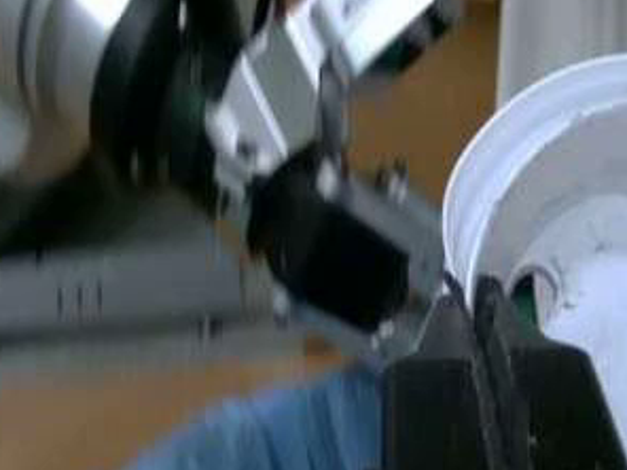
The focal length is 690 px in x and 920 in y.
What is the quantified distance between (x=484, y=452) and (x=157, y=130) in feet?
0.64

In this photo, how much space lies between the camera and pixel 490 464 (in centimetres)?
9.6

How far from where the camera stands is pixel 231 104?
23.9 centimetres

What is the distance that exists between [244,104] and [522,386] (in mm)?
149

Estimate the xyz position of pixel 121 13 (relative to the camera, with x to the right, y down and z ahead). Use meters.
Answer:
(-0.066, -0.057, 0.256)

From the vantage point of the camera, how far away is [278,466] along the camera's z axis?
9.64 inches

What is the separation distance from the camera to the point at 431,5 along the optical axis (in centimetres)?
22.8

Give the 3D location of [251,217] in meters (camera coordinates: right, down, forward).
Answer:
(-0.021, -0.004, 0.246)

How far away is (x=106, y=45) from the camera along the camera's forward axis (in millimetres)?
259

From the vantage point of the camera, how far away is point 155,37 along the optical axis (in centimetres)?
25.6

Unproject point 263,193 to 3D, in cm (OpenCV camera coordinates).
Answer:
(-1.6, -1.0, 23.8)

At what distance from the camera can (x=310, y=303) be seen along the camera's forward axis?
0.23m

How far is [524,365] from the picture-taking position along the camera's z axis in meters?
0.11

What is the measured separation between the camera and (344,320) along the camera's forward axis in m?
0.23
